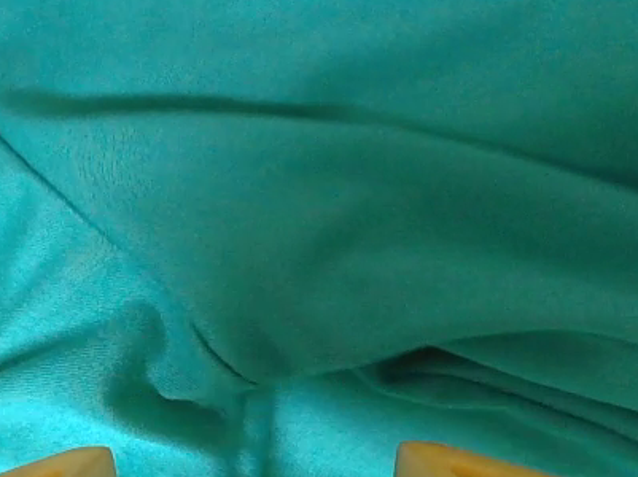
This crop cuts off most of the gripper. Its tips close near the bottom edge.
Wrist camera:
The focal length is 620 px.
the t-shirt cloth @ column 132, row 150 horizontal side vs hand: left
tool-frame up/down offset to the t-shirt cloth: up: 35 millimetres
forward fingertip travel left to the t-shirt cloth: 49 millimetres
